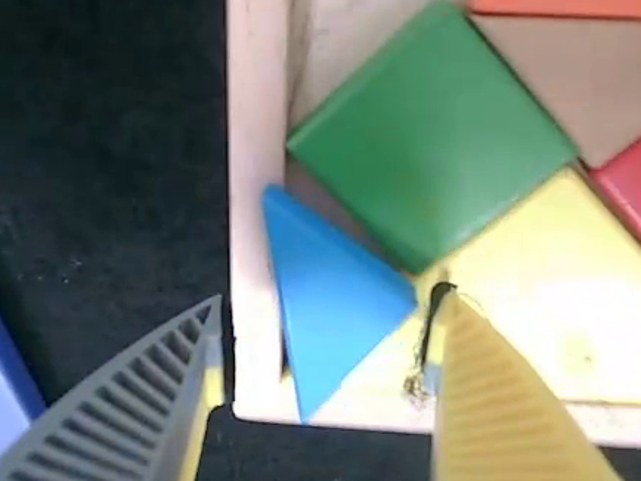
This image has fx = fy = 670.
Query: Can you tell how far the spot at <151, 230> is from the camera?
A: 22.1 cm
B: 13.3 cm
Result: B
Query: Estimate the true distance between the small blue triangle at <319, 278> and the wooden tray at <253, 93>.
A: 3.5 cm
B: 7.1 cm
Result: A
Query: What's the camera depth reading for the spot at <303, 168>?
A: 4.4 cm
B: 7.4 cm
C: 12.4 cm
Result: C
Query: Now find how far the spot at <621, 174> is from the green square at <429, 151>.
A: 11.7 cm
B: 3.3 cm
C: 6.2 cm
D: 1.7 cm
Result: B
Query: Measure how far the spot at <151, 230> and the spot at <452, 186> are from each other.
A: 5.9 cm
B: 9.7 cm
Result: A
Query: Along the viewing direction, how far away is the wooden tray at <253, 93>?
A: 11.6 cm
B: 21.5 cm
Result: A
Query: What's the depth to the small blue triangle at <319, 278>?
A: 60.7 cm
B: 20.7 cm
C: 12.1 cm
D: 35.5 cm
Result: C
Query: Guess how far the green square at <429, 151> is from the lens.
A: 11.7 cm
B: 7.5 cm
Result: A
